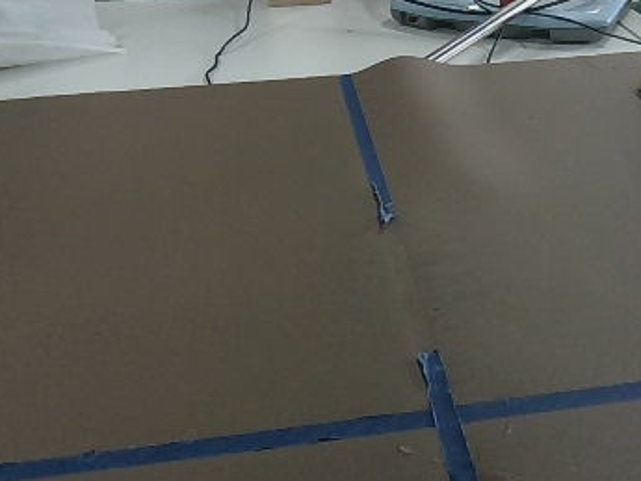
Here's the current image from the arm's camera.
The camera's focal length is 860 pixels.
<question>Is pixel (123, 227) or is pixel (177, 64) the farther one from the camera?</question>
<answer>My answer is pixel (177, 64).</answer>
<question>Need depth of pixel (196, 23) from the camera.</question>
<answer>Roughly 1.207 m from the viewpoint.</answer>
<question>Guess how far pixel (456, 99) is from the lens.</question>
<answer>About 0.625 m.</answer>
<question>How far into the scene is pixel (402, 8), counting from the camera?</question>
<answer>Depth: 1.131 m.</answer>
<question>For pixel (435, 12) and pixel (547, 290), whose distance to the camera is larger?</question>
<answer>Pixel (435, 12) is more distant.</answer>
